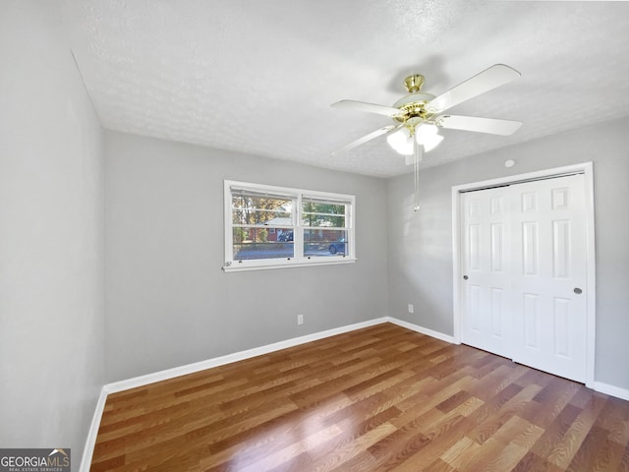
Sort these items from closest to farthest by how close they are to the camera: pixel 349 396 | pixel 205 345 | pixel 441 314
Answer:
pixel 349 396, pixel 205 345, pixel 441 314

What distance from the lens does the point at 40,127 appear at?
3.31ft

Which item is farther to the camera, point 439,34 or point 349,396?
point 349,396

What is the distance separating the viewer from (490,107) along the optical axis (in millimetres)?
2053

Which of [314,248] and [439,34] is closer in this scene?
[439,34]

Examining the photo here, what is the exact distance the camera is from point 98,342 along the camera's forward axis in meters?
2.14

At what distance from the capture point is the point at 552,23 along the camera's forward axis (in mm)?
1256

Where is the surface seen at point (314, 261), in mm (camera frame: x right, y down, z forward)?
(-7, 350, 3656)

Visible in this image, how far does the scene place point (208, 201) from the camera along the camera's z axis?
2889 millimetres

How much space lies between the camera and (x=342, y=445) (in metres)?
1.77

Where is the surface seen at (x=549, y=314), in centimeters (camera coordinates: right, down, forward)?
(248, 82, 275)

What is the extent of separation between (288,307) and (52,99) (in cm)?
286

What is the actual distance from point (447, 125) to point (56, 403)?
8.45 ft

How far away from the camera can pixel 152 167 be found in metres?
2.60

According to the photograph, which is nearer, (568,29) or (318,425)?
(568,29)

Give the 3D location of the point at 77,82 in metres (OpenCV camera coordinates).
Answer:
(-1.40, -0.90, 1.54)

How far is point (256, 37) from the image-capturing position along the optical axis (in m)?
1.35

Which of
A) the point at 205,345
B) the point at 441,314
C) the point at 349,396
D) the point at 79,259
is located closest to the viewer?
the point at 79,259

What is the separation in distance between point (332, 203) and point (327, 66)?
2391 mm

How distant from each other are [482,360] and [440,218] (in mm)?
1794

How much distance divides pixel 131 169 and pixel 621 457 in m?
4.32

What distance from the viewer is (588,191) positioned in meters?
2.45

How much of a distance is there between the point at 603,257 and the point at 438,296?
5.58 ft
